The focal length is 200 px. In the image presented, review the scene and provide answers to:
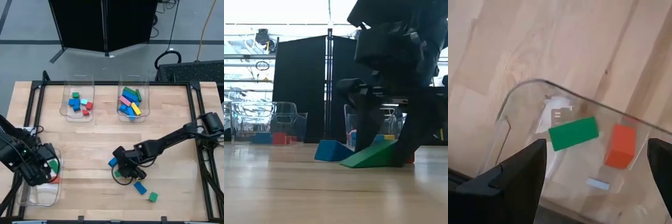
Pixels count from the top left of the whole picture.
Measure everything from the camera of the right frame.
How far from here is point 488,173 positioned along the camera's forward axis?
6.9cm

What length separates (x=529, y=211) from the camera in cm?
8.4

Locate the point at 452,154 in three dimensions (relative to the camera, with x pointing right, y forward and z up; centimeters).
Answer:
(-15.4, 30.2, -6.2)

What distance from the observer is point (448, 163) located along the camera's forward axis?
30.4 centimetres

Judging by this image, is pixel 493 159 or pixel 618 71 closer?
pixel 618 71

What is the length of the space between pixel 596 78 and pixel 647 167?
5.80 inches

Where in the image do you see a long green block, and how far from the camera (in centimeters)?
[573,133], 26.3 centimeters

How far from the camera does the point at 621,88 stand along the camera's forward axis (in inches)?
10.78

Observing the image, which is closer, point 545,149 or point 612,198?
point 545,149

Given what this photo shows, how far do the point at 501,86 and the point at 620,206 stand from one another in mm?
242

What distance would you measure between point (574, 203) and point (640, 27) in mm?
265

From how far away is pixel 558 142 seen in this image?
0.26 m

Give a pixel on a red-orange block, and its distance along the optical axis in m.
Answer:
(621, 145), 0.247 m

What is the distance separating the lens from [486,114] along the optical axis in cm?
29.3

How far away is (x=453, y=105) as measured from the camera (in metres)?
0.30

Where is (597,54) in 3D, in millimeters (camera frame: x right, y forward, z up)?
(52, 273, 79)

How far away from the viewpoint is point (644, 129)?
275 millimetres

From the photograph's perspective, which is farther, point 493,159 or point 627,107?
point 493,159

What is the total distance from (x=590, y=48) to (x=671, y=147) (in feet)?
0.70
